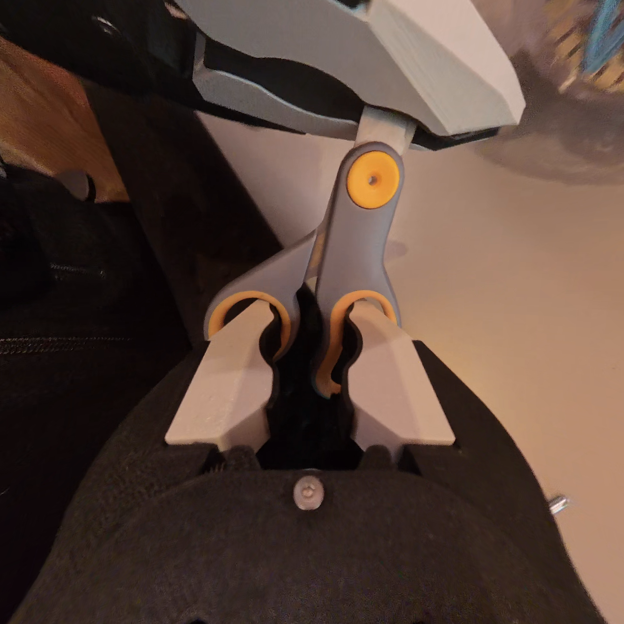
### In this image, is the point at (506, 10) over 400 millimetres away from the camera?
No

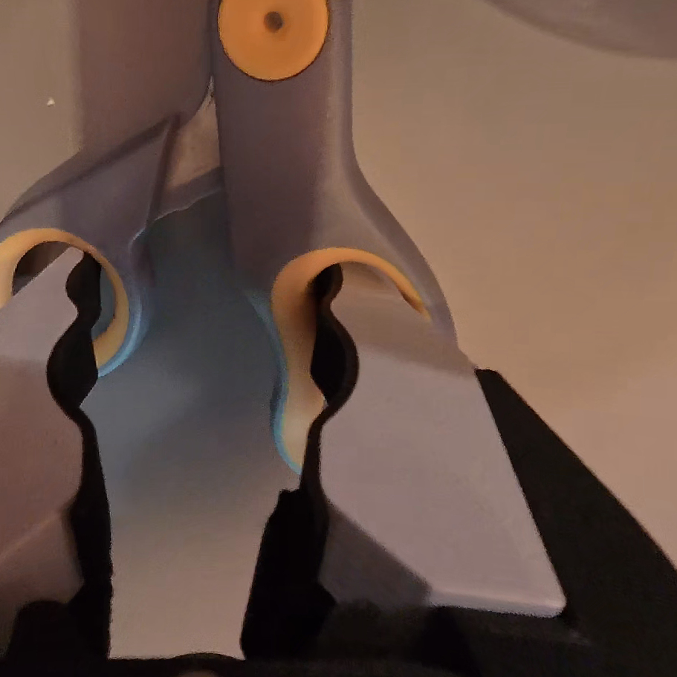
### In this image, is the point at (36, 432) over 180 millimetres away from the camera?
No

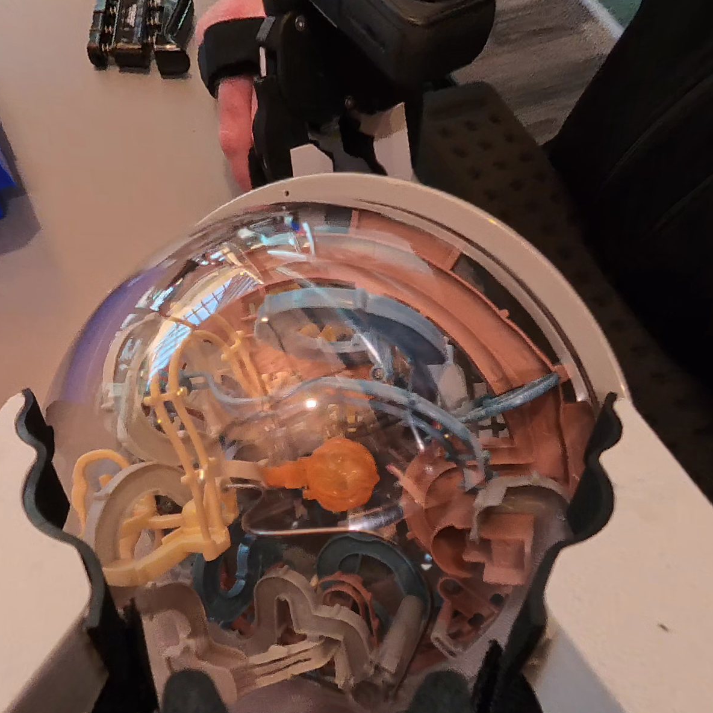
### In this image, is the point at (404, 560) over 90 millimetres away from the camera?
Yes

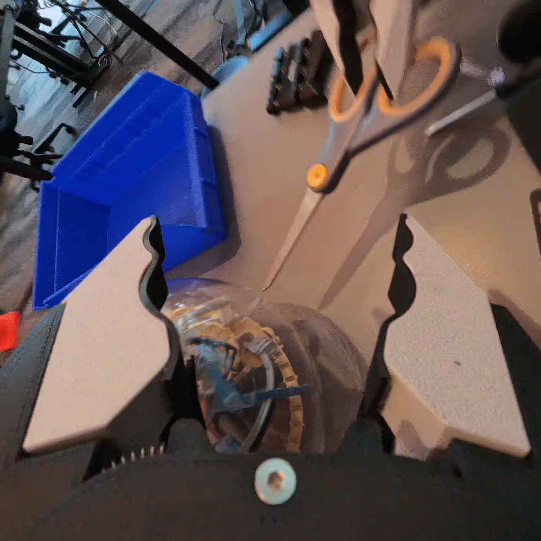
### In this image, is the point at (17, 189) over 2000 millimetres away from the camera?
Yes

